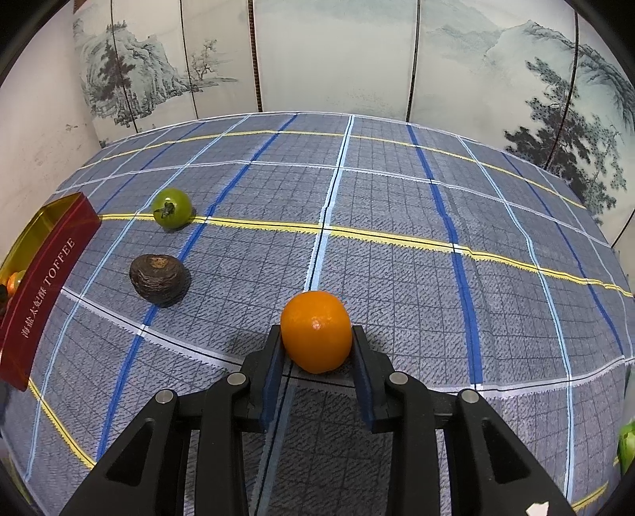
Which sits further from the lens, pixel (340,128) or pixel (496,372)?
[A] pixel (340,128)
[B] pixel (496,372)
A

What's the distance to pixel (120,207) from the camera position?
[A] 11.5 cm
[B] 45.8 cm
[C] 91.3 cm
[D] 23.0 cm
D

Let me know the depth of pixel (279,100).
[A] 26.2 cm
[B] 67.0 cm
[C] 107.1 cm
[D] 41.9 cm
B

Give me the depth of pixel (396,302).
[A] 28.6 cm
[B] 14.4 cm
B

how far is pixel (340,128) from pixel (396,302) in real life
[A] 78.3 cm
[B] 49.3 cm
[C] 31.1 cm
[D] 124.3 cm
C

